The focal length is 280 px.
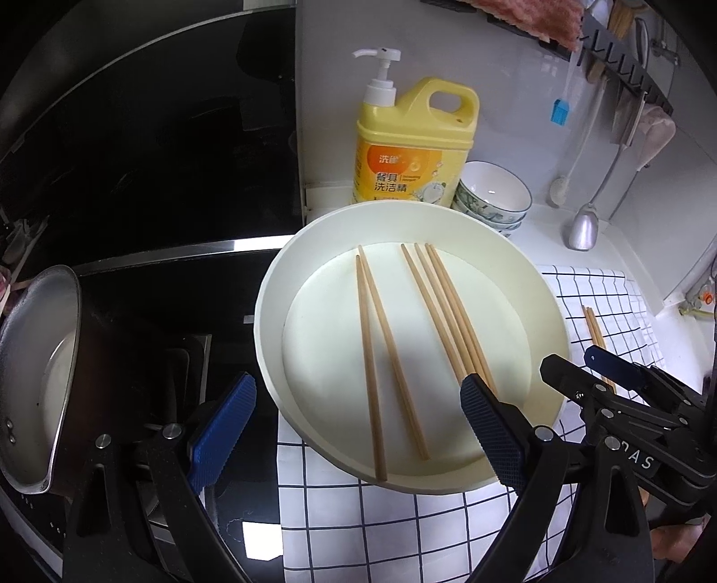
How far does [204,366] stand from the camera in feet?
0.81

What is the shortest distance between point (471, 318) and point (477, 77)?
32.3 cm

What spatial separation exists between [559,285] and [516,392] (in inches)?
8.95

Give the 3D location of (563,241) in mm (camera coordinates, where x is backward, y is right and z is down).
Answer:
(-437, 416, -119)

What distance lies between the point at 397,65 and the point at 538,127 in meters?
0.25

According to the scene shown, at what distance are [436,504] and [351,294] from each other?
0.735ft

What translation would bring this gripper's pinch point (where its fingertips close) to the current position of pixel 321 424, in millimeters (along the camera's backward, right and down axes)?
(-77, -31, 67)

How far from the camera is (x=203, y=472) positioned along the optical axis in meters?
0.06

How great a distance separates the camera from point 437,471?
188 mm

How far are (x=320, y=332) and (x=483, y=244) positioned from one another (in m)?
0.21

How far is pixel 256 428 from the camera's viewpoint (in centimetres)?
21.9

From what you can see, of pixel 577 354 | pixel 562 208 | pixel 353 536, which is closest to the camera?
pixel 353 536

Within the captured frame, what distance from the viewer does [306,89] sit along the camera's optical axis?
264 millimetres

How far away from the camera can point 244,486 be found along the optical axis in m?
0.18

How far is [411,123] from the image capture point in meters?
0.24

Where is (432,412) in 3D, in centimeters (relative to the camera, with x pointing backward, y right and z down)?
(-22.0, 6.4, 9.8)

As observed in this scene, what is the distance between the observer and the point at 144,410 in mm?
161

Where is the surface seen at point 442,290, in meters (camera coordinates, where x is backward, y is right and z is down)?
(-0.297, 0.094, -0.010)

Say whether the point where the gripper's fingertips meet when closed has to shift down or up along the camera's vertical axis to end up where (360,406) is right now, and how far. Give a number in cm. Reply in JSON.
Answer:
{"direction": "down", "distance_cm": 5.5}

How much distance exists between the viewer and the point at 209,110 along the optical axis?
19.7cm

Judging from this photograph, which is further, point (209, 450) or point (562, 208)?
point (562, 208)

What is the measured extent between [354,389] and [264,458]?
10.3 cm

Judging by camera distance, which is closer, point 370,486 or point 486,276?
point 370,486

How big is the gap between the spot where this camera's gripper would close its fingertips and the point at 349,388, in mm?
106

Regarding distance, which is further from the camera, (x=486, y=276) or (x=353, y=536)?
(x=486, y=276)

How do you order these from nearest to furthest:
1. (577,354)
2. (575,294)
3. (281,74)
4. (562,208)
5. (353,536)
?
1. (353,536)
2. (281,74)
3. (577,354)
4. (575,294)
5. (562,208)

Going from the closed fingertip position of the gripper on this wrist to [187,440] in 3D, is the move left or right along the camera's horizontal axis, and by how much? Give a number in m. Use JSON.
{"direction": "left", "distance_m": 0.052}
